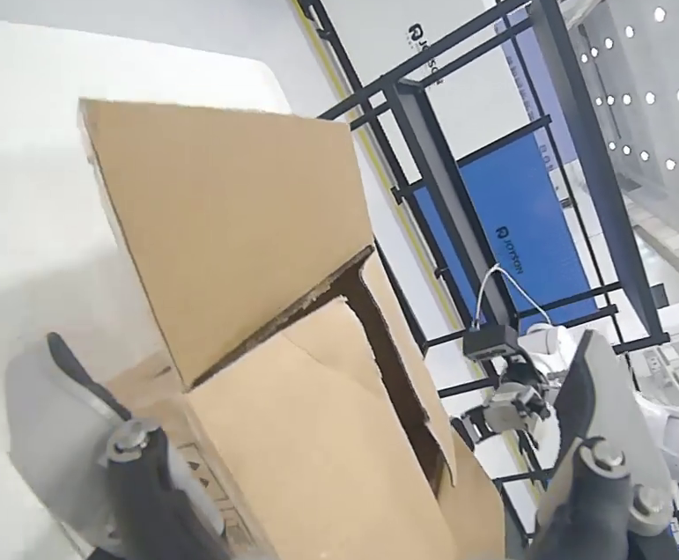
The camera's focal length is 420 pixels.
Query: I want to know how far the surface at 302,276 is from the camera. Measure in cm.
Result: 29.3 centimeters
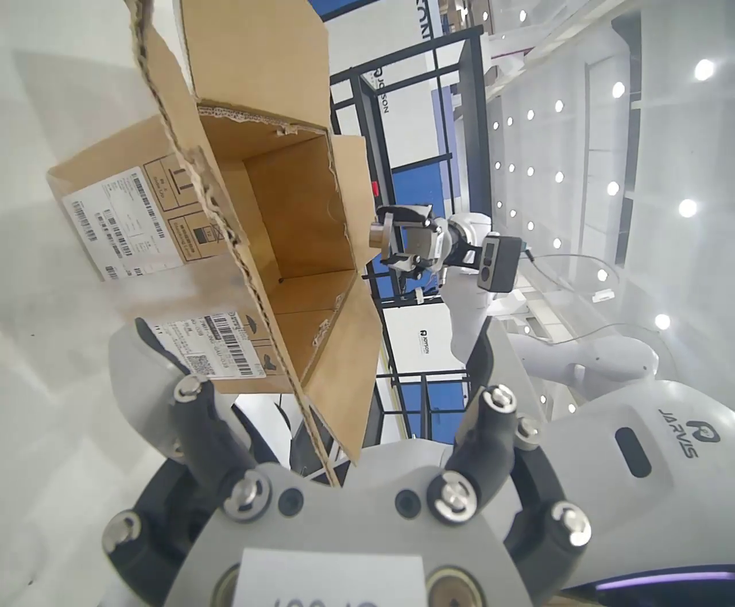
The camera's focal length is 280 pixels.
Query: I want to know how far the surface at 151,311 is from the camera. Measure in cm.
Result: 24.2 centimeters
